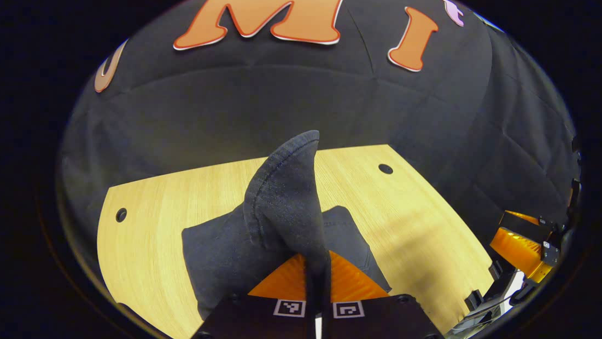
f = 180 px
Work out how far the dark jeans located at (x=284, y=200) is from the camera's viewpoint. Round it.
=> About 13 centimetres.
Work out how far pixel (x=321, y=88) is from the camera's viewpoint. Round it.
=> About 41 centimetres.
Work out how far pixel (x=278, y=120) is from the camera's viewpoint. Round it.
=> About 46 centimetres.
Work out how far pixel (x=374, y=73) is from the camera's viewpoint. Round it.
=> About 41 centimetres.
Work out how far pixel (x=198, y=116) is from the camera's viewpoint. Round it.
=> About 37 centimetres.
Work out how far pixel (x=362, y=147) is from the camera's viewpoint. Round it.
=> About 65 centimetres.
